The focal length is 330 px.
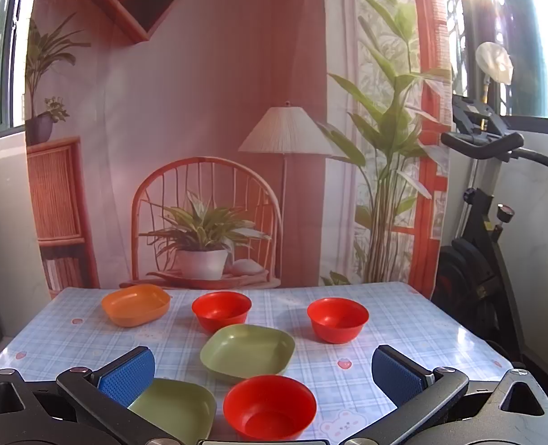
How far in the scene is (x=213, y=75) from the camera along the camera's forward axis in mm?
787

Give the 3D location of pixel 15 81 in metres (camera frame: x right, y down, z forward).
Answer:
(-1.211, -0.736, 1.152)

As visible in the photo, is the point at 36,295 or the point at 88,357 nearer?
the point at 88,357

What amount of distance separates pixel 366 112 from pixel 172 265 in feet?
2.202

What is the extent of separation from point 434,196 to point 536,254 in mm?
473

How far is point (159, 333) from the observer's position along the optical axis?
1.993 ft

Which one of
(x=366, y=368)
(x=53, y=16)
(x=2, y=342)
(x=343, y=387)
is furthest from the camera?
(x=2, y=342)

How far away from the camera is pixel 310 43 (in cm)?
78.6

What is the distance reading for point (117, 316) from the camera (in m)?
0.652

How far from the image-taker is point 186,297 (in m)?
0.767

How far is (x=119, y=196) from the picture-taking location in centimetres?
84.2

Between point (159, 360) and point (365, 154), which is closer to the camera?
point (159, 360)

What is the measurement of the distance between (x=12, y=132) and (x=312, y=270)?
135.9 centimetres

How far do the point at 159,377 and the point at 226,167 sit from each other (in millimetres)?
555

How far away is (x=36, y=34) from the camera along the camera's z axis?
2.267ft

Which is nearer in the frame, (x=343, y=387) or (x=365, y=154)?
(x=343, y=387)

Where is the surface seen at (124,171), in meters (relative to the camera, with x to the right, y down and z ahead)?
(-0.391, -0.145, 0.827)

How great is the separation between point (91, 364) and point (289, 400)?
1.174 ft

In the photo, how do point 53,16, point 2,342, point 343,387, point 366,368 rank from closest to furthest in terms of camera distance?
point 343,387 < point 366,368 < point 53,16 < point 2,342

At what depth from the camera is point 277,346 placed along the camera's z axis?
1.841 feet

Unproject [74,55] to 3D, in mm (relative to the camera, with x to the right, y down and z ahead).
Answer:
(-533, -483, 727)

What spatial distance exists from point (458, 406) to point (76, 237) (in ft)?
3.265

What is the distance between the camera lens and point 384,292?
79.3 cm
